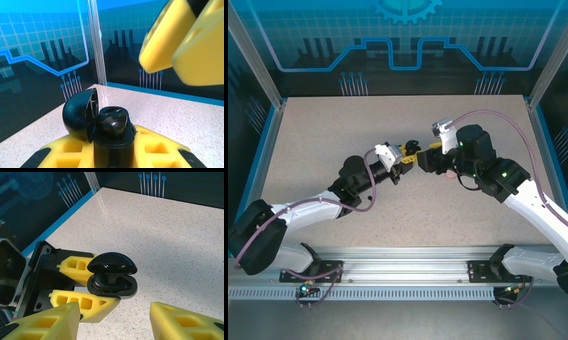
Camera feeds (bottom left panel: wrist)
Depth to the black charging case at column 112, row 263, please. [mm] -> 122 mm
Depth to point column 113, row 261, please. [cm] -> 12.3 cm
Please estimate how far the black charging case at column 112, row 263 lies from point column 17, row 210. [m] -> 0.670 m
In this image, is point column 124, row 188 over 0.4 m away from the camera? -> Yes
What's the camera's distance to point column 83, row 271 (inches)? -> 5.6 in
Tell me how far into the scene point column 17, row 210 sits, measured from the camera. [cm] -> 60.2 cm
